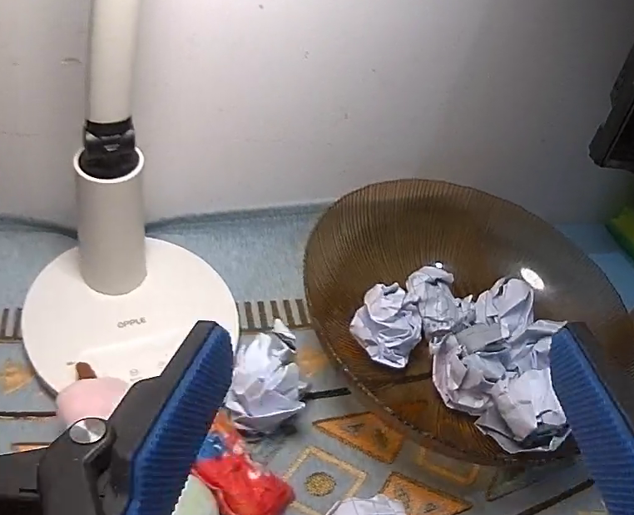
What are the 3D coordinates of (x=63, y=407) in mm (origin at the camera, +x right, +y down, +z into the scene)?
(-140, 85, 248)

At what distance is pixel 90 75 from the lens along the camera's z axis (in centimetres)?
24.8

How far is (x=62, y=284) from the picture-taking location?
342 mm

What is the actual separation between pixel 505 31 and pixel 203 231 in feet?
1.00

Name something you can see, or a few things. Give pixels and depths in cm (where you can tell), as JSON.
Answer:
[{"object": "red wrapper", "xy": [247, 487], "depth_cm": 26.4}, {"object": "ribbed amber glass bowl", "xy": [393, 220]}, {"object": "white desk lamp", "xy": [126, 295], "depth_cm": 35.2}]

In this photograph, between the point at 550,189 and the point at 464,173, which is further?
the point at 550,189

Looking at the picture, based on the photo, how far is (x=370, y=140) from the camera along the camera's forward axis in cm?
41.9

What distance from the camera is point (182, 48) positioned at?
12.65 inches

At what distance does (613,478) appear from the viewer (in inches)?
2.94

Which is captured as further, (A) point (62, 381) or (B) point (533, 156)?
(B) point (533, 156)

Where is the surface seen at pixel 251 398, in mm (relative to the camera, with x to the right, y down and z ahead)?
(-40, 84, 297)

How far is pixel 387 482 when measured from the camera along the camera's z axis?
0.31 metres

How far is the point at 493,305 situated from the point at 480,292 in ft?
0.17

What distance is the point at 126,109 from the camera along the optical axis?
0.27 meters

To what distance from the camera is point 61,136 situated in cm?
34.2

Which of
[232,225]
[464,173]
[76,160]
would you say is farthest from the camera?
[464,173]

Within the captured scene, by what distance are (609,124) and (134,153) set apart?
0.35 meters

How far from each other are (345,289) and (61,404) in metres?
0.24
